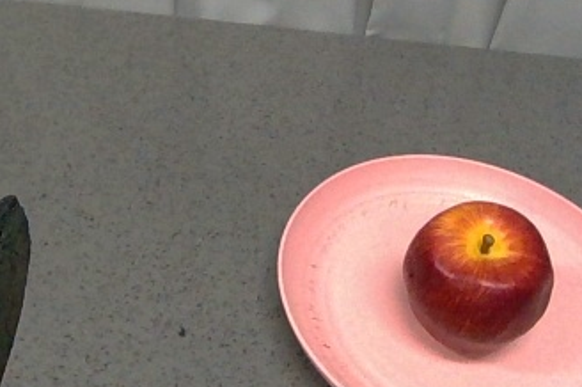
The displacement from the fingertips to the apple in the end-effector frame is 11.1 centimetres right, 20.6 centimetres down and 19.7 centimetres forward.
